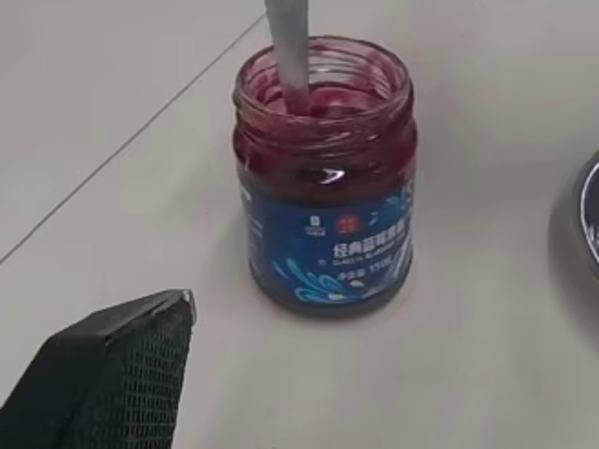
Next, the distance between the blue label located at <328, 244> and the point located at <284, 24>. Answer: 6.8 cm
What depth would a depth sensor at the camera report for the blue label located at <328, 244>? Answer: 22.5 cm
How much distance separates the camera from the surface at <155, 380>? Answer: 8.7 cm
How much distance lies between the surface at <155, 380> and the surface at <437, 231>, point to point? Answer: 20.8 cm
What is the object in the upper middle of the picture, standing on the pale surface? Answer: It is an open glass jar with a utensil sticking out of it.
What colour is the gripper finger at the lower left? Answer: The gripper finger is black.
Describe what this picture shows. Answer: An open, labelled glass jar of dark red jam with a utensil in it stands on a pale surface, with part of a dark gripper at the lower left and the edge of a dark, rounded dish at the right.
